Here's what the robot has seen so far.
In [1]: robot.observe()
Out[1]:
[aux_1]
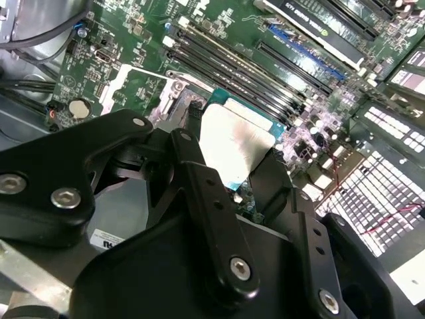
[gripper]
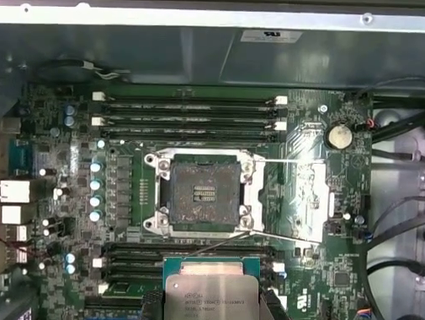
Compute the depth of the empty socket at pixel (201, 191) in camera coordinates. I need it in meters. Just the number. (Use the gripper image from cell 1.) 0.282
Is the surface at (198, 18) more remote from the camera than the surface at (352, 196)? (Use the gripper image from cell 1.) no
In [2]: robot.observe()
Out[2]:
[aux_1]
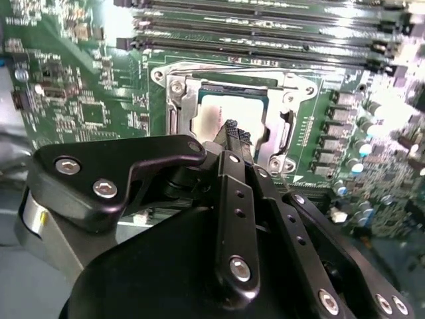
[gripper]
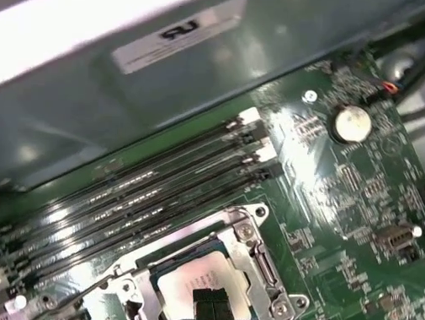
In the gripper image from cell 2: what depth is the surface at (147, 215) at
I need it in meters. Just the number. 0.177
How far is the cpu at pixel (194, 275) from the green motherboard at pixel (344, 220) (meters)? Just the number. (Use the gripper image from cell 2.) 0.090
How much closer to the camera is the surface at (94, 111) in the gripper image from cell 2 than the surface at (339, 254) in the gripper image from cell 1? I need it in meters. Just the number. 0.194
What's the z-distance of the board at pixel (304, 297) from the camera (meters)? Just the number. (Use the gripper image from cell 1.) 0.291
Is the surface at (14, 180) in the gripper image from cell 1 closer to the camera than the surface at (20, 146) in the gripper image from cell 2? no
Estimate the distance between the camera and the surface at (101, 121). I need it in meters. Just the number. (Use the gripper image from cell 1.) 0.263
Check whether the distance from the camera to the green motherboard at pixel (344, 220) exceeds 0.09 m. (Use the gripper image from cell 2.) yes
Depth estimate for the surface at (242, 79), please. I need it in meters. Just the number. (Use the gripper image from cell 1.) 0.272
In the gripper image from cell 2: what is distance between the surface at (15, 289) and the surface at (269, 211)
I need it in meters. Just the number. 0.138
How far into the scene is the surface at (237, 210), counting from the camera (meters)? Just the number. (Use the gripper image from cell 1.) 0.282
